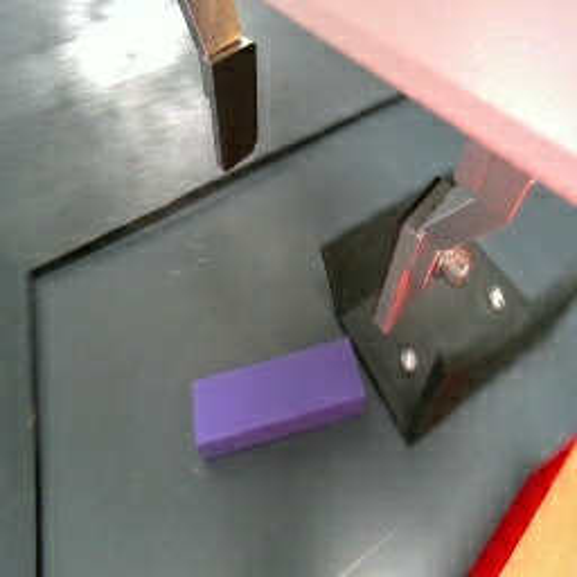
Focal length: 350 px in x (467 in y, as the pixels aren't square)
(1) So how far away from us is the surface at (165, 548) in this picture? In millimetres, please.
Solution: 192
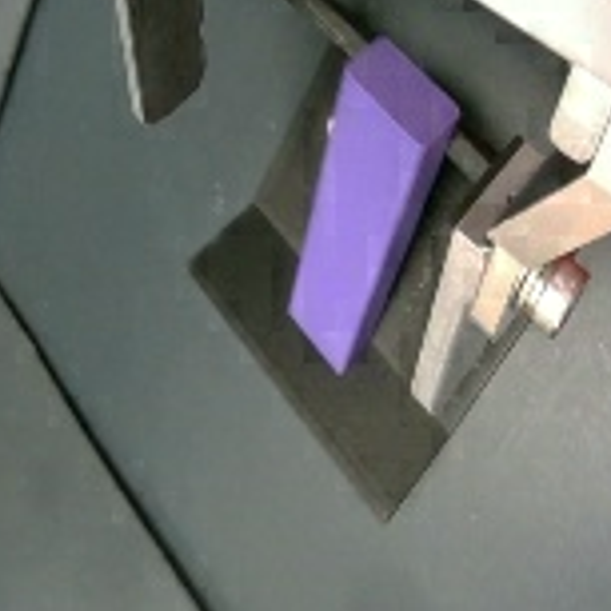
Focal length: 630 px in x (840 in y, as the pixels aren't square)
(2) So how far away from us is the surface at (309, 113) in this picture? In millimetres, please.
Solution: 278
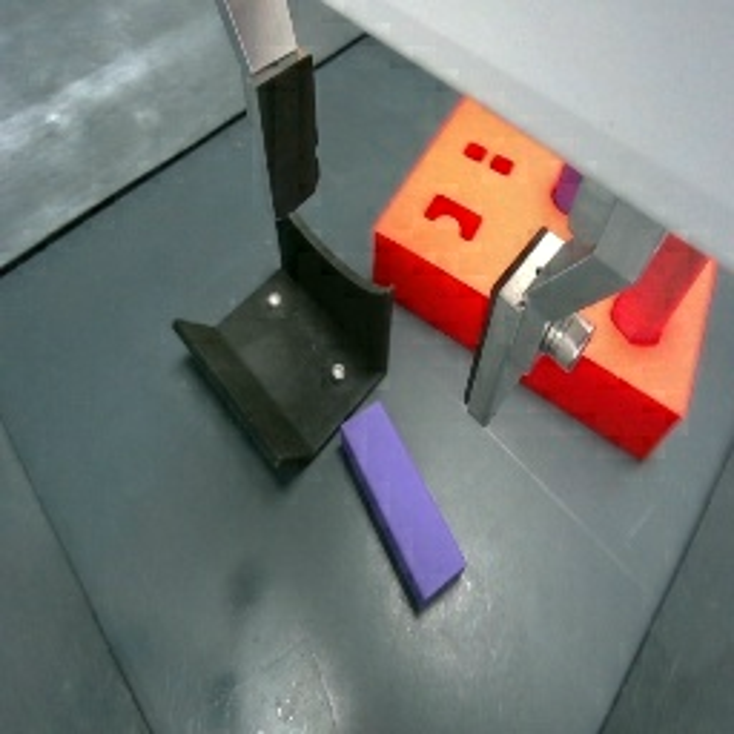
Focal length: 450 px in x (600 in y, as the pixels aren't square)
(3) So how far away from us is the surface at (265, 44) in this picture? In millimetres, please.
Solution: 156
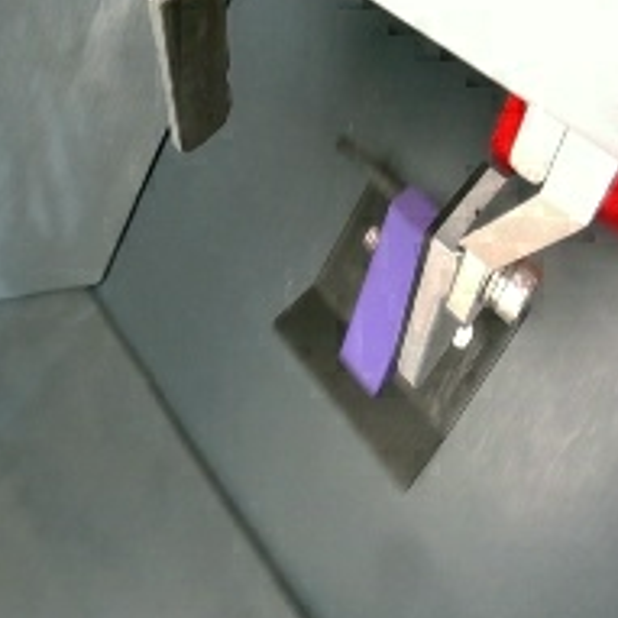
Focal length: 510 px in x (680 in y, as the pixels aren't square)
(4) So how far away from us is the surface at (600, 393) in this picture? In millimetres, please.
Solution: 297
